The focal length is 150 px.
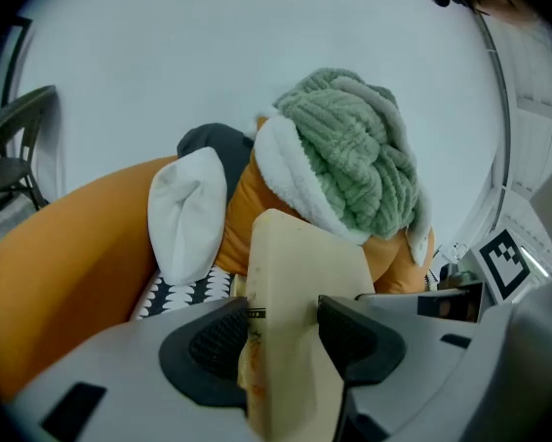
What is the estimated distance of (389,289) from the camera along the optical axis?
47.1 centimetres

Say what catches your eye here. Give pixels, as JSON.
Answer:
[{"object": "book", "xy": [301, 271]}]

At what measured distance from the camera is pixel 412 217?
35.2 cm

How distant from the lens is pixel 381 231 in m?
0.276

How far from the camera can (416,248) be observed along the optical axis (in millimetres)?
397

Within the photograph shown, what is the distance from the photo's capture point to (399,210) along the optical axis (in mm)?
265

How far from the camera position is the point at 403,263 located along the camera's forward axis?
0.426m

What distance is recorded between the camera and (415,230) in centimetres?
36.9

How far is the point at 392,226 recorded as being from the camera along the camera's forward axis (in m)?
0.266
